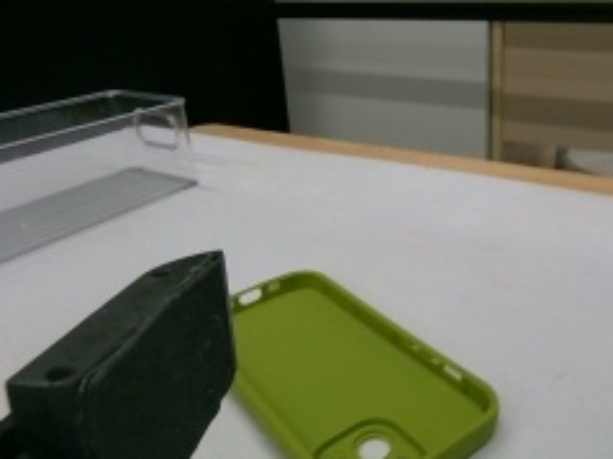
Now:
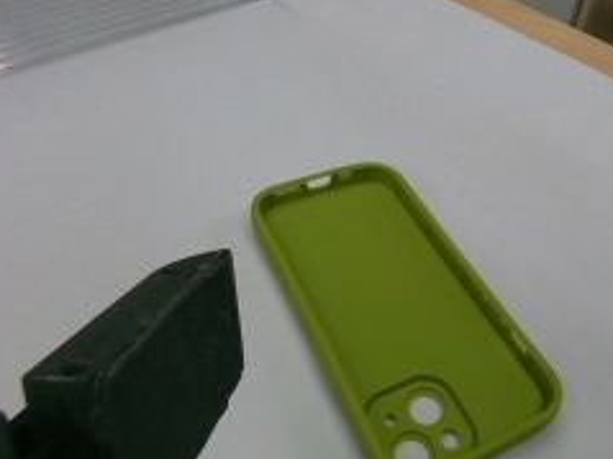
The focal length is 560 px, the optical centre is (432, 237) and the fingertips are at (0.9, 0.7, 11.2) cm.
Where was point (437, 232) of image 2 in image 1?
[365, 310]
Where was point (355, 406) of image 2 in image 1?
[304, 457]
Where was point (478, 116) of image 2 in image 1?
[392, 226]
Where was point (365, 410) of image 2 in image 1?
[314, 458]
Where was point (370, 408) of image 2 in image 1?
[320, 457]
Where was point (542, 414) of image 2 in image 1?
[482, 418]
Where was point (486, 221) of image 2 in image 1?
[410, 296]
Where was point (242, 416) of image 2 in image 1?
out of view
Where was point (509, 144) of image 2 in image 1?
[423, 239]
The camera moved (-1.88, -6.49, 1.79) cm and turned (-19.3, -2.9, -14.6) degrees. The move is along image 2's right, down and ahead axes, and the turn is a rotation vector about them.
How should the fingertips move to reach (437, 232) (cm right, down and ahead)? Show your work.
In image 1: (365, 310)
Lens distortion: small
With the camera's turn undone = (365, 310) rotated by (19.3, 2.9, 14.6) degrees = (401, 105)
Disparity in y = 105 - 232 = -127 px
Pixels from centre = 105 - 237 = -132 px
Depth = (focal length * move down - pixels from centre * move ahead) / disparity = (560 * (-6.49) - (-132) * 1.79) / (-127) = (-3634.4 - (-236.28)) / (-127) = -3398.12 / (-127) = 26.8 cm
Right of the camera = (x - centre x) * depth / focal length = (437 - 432) * 26.8 / 560 = 0.2 cm
Down from the camera = (y - centre y) * depth / focal length = (232 - 237) * 26.8 / 560 = -0.2 cm
Offset = (right, down, depth) - fingertips = (0.2, -0.2, 26.8) - (0.9, 0.7, 11.2) = (-0.7, -0.9, 15.6) cm
Between the fingers? no
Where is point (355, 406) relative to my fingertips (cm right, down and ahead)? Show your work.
In image 1: (304, 457)
Lens distortion: small
With the camera's turn undone = (304, 457) rotated by (19.3, 2.9, 14.6) degrees = (316, 226)
Disparity in y = 226 - 406 = -180 px
Pixels from centre = 226 - 237 = -11 px
Depth = (focal length * move down - pixels from centre * move ahead) / disparity = (560 * (-6.49) - (-11) * 1.79) / (-180) = (-3634.4 - (-19.69)) / (-180) = -3614.71 / (-180) = 20.1 cm
Right of the camera = (x - centre x) * depth / focal length = (355 - 432) * 20.1 / 560 = -2.8 cm
Down from the camera = (y - centre y) * depth / focal length = (406 - 237) * 20.1 / 560 = 6.1 cm
Offset = (right, down, depth) - fingertips = (-2.8, 6.1, 20.1) - (0.9, 0.7, 11.2) = (-3.7, 5.4, 8.9) cm
Between the fingers? no
